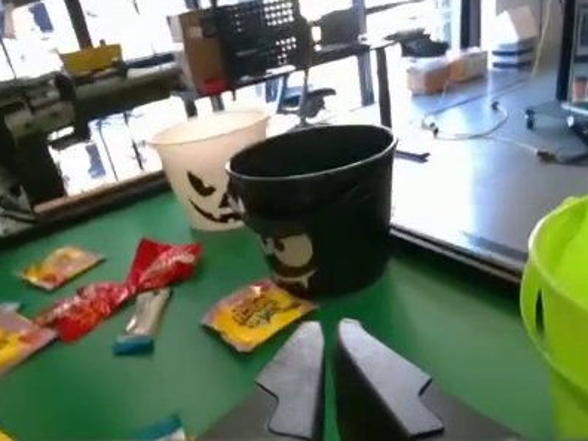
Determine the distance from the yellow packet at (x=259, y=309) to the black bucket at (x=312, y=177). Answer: 4.8 inches
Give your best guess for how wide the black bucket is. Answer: 4.6 inches
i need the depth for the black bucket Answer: 13.8 inches
